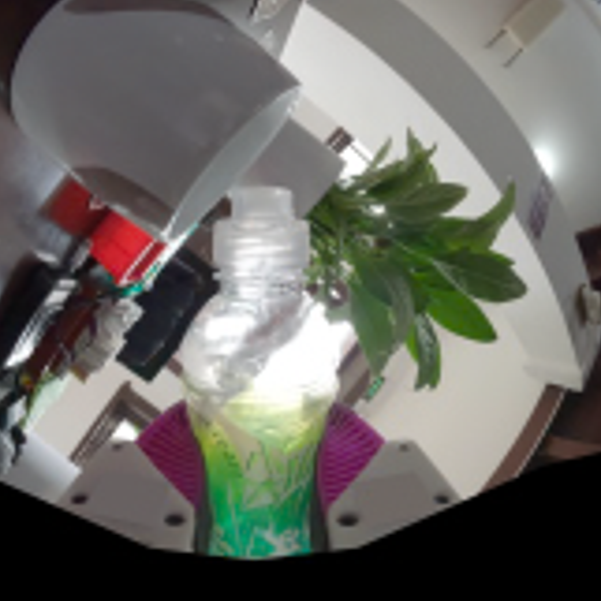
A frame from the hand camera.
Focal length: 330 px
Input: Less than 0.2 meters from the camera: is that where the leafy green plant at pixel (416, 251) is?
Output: no
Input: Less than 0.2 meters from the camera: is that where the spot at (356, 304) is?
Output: no
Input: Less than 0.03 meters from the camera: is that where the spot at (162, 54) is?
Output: no
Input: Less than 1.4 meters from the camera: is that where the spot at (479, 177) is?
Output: yes
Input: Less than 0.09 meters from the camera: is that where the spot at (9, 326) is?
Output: no
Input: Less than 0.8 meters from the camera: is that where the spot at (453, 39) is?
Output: no
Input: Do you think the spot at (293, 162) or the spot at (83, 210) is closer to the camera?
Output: spot at (83, 210)
